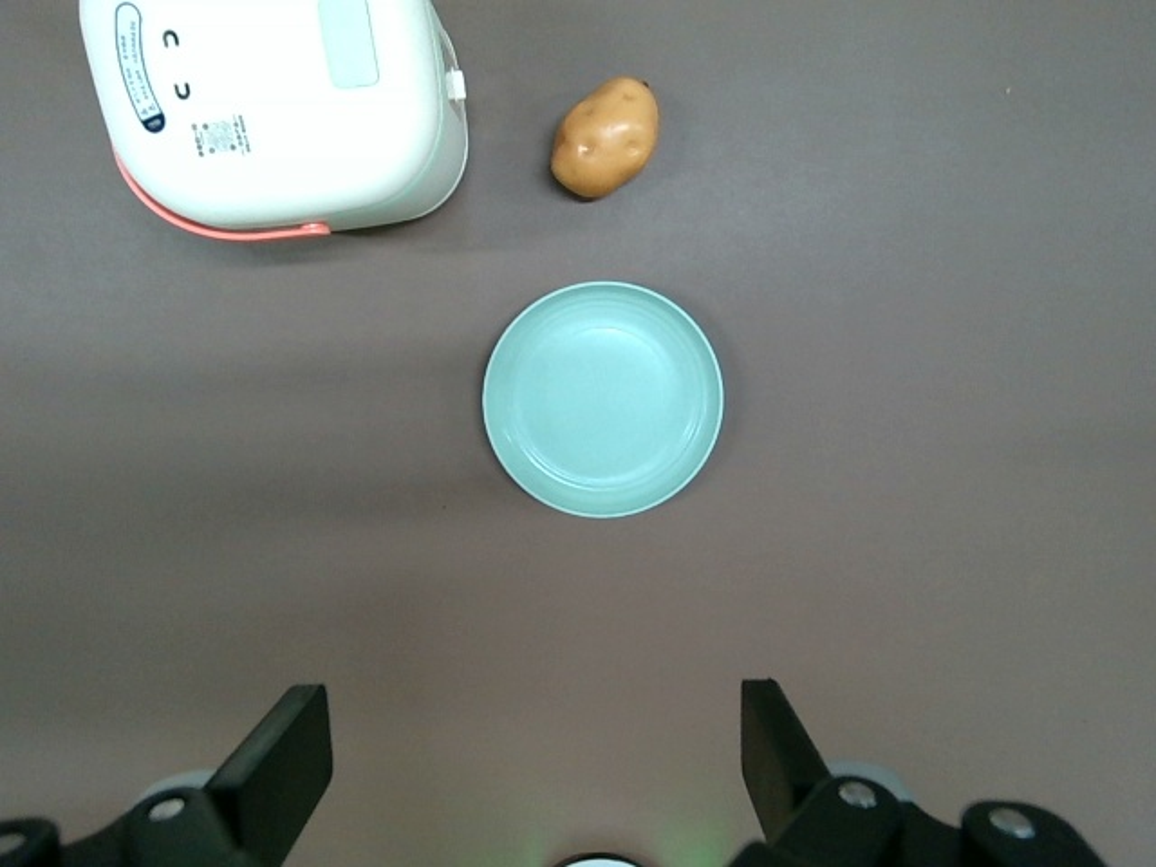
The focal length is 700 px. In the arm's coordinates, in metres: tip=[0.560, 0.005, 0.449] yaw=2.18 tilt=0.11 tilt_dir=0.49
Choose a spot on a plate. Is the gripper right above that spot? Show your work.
Plate: at (604, 380)
Spot straight below the gripper: (583, 375)
Error right in the picture ≈ 0.017 m
Error up in the picture ≈ -0.005 m
Picture right, in the arm's axes = (cos(yaw), sin(yaw)) = (cos(2.18), sin(2.18)) = (-0.572, 0.820)
Picture up, in the arm's axes = (-sin(yaw), cos(yaw)) = (-0.820, -0.572)
Move = error right × picture right + error up × picture up = 0.017 × (-0.572, 0.820) + (-0.005) × (-0.820, -0.572) = (-0.006, 0.017) m
New position = tip + move = (0.560, 0.005) + (-0.006, 0.017) = (0.554, 0.022) m
Distance to move = √((-0.006)² + 0.017²) = 0.018 m
Lined up (within 0.02 m)? 0.018 < 0.02, so yes
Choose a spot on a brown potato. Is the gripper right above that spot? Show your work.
Brown potato: at (607, 136)
Spot straight below the gripper: (583, 375)
Error right in the picture ≈ 0.023 m
Error up in the picture ≈ 0.180 m
Picture right, in the arm's axes = (cos(yaw), sin(yaw)) = (cos(2.18), sin(2.18)) = (-0.572, 0.820)
Picture up, in the arm's axes = (-sin(yaw), cos(yaw)) = (-0.820, -0.572)
Move = error right × picture right + error up × picture up = 0.023 × (-0.572, 0.820) + 0.180 × (-0.820, -0.572) = (-0.161, -0.084) m
New position = tip + move = (0.560, 0.005) + (-0.161, -0.084) = (0.399, -0.079) m
Distance to move = √((-0.161)² + (-0.084)²) = 0.182 m
Lined up (within 0.02 m)? 0.182 ≥ 0.02, so no
